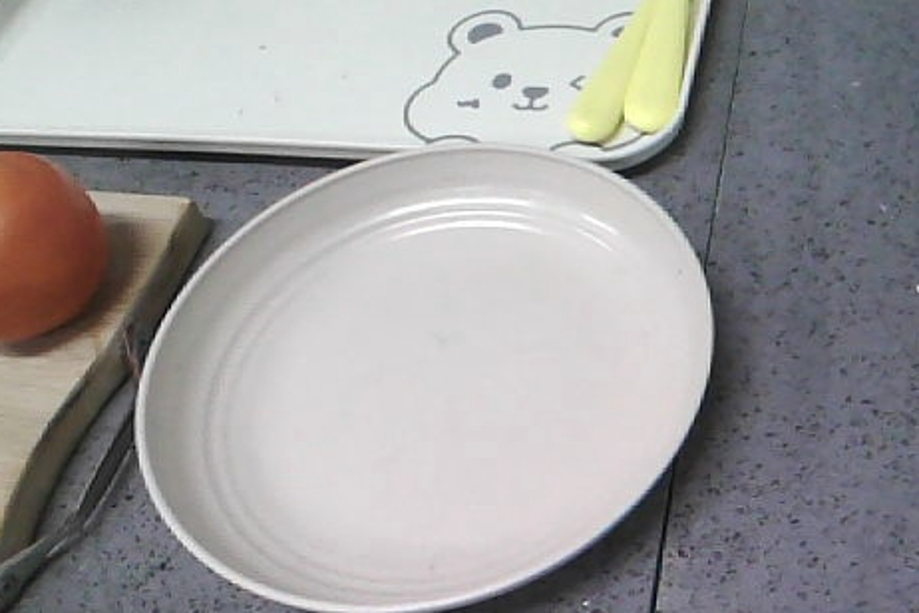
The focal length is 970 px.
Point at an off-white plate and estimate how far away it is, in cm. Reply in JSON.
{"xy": [426, 375], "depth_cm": 34.9}
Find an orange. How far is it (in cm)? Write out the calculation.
Position in the image: (22, 245)
Edges: (33, 156), (33, 339)
Apparent size = 339 - 156 = 183 px
Actual size ~ 6.6 cm
Distance from the camera = focal length * actual size / apparent size = 970 * 6.6 / 183 = 35.0 cm
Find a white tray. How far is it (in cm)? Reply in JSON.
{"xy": [215, 72], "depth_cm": 46.8}
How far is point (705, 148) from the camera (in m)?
0.395
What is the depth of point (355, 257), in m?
0.386
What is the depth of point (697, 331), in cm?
31.4
